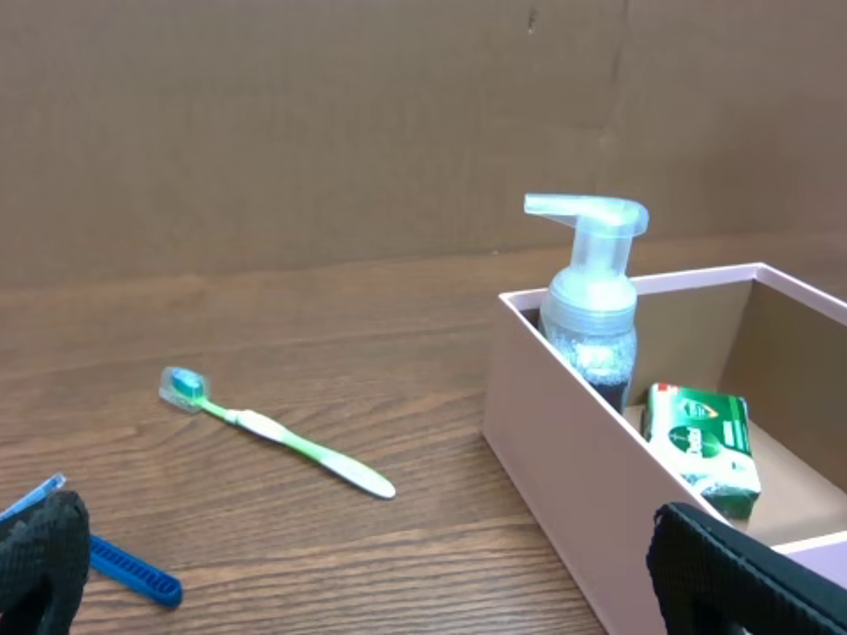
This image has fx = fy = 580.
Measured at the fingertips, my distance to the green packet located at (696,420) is 31.6 centimeters.
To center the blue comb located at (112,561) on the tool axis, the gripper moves 13.1 centimeters to the left and 16.1 centimeters down.
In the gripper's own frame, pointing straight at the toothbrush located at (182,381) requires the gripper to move down.
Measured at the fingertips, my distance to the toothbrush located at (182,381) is 32.5 centimeters.
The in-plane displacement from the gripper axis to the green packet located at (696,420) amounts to 19.4 centimeters to the right and 13.4 centimeters down.
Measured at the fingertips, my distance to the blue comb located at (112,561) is 24.5 centimeters.
